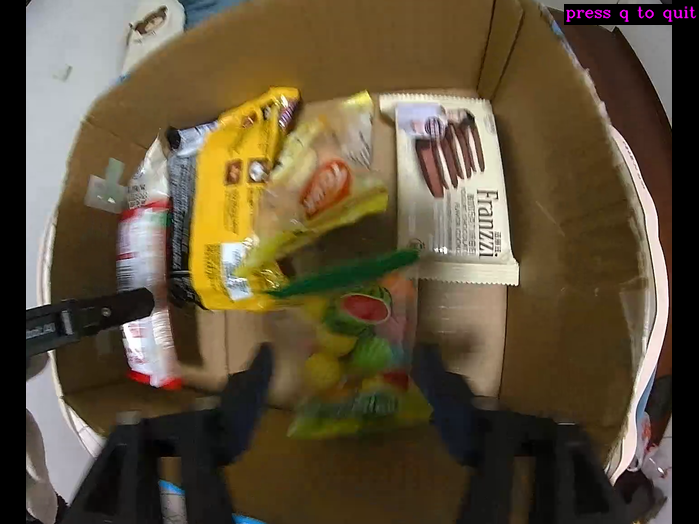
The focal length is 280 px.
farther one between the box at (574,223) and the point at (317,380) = the point at (317,380)
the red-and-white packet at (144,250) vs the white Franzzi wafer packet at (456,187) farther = the red-and-white packet
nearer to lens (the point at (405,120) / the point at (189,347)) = the point at (405,120)
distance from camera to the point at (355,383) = 14 centimetres
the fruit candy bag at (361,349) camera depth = 14 centimetres
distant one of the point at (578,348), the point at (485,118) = the point at (485,118)
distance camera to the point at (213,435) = 6 centimetres
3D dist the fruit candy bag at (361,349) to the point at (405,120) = 13 centimetres
